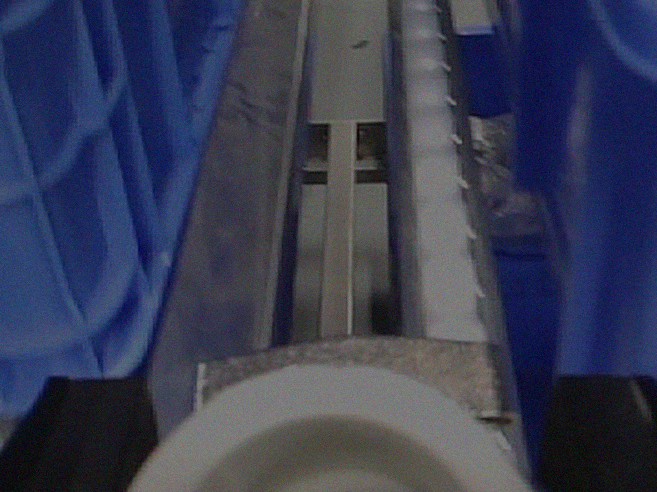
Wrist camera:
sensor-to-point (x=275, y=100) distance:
16.7 in.
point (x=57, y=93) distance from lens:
9.8 in.
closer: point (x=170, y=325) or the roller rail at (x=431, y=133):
Point (x=170, y=325).
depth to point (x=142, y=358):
12.9 in.
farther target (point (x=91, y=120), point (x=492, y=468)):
Point (x=91, y=120).
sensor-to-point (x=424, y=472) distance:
3.6 in.
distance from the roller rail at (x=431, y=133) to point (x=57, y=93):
8.3 in.
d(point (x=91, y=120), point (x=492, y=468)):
7.9 in.
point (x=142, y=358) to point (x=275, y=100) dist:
5.9 in.
